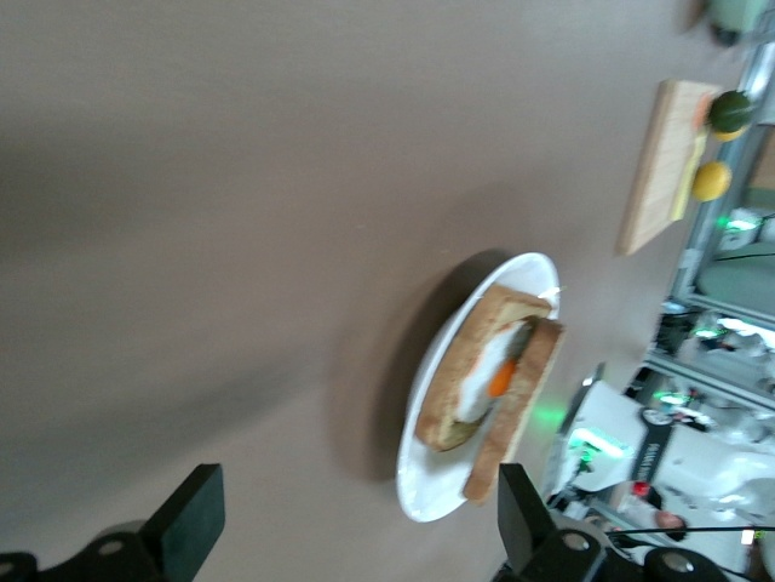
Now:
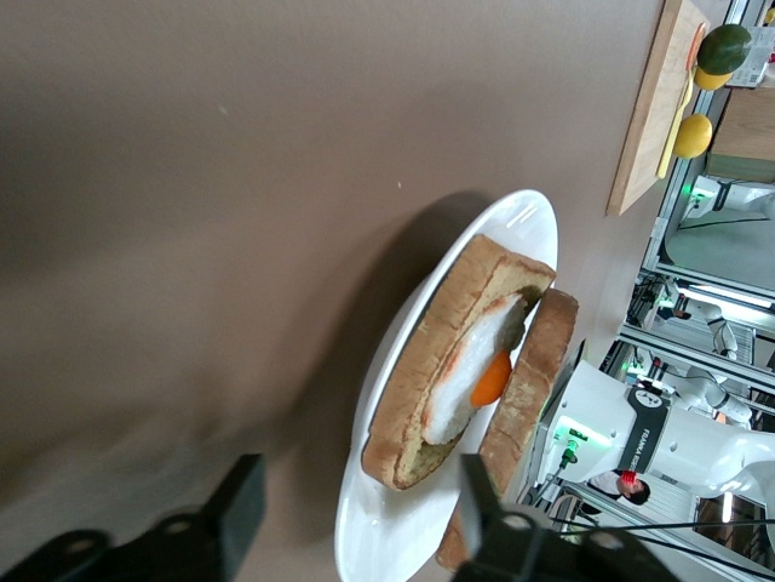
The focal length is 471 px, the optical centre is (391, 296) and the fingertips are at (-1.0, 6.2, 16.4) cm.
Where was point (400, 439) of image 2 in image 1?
[438, 413]
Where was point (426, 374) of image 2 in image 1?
[456, 370]
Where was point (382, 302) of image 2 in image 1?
[430, 324]
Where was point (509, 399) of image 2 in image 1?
[511, 389]
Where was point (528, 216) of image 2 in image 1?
[532, 268]
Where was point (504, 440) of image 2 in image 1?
[509, 416]
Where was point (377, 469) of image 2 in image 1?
[423, 434]
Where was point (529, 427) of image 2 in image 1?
[524, 408]
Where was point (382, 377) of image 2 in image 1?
[429, 372]
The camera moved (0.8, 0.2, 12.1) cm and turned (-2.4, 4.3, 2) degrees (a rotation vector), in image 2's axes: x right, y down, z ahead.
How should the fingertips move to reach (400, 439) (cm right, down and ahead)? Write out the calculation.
Match in image 1: (438, 413)
Lens distortion: small
Without the rotation = (438, 413) rotated by (2.4, -4.3, -2) degrees = (406, 391)
Disparity in y = 391 − 439 = -48 px
Pixels from centre = 391 − 296 = 95 px
Depth = (focal length × move down − pixels from centre × move ahead) / disparity = (471 × 0.2 − 95 × 12.1) / (-48) = (94.2 − 1149.5) / (-48) = -1055.3 / (-48) = 22.0 cm
Right of the camera = (x − centre x) × depth / focal length = (400 − 391) × 22.0 / 471 = 0.4 cm
Down from the camera = (y − centre y) × depth / focal length = (439 − 296) × 22.0 / 471 = 6.7 cm
From the fingertips = (right, down, depth) − fingertips = (0.4, 6.7, 22.0) − (-1.0, 6.2, 16.4) = (1.4, 0.5, 5.6) cm
Between the fingers? no
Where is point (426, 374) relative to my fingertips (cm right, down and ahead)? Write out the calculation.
Match in image 1: (456, 370)
Lens distortion: small
Without the rotation = (456, 370) rotated by (2.4, -4.3, -2) degrees = (422, 348)
Disparity in y = 348 − 374 = -26 px
Pixels from centre = 348 − 296 = 52 px
Depth = (focal length × move down − pixels from centre × move ahead) / disparity = (471 × 0.2 − 52 × 12.1) / (-26) = (94.2 − 629.2) / (-26) = -535 / (-26) = 20.6 cm
Right of the camera = (x − centre x) × depth / focal length = (426 − 391) × 20.6 / 471 = 1.5 cm
Down from the camera = (y − centre y) × depth / focal length = (374 − 296) × 20.6 / 471 = 3.4 cm
From the fingertips = (right, down, depth) − fingertips = (1.5, 3.4, 20.6) − (-1.0, 6.2, 16.4) = (2.5, -2.8, 4.2) cm
Between the fingers? no
